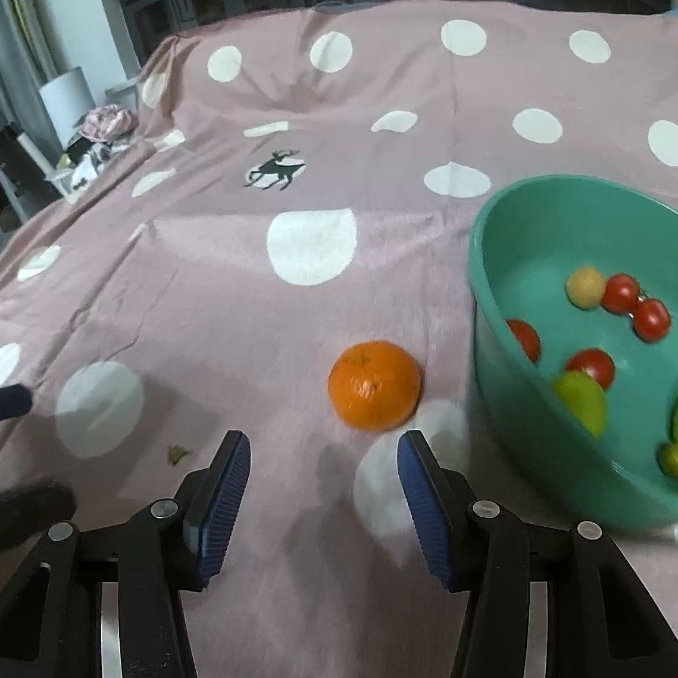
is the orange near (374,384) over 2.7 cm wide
Yes.

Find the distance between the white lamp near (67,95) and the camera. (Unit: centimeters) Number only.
73.5

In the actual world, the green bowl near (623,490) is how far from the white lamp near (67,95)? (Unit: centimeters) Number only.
137.7

